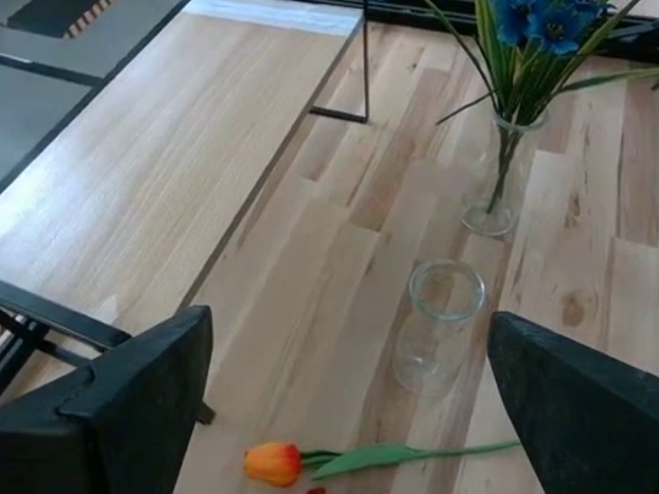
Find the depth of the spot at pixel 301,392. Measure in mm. 412 millimeters
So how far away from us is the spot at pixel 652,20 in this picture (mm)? 625 millimeters
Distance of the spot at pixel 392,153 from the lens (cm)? 56.8 centimeters
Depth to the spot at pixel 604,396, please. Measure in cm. 7.2 centimeters
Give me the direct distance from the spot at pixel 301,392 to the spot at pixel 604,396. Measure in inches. 14.3 inches
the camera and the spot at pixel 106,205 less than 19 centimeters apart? Nope
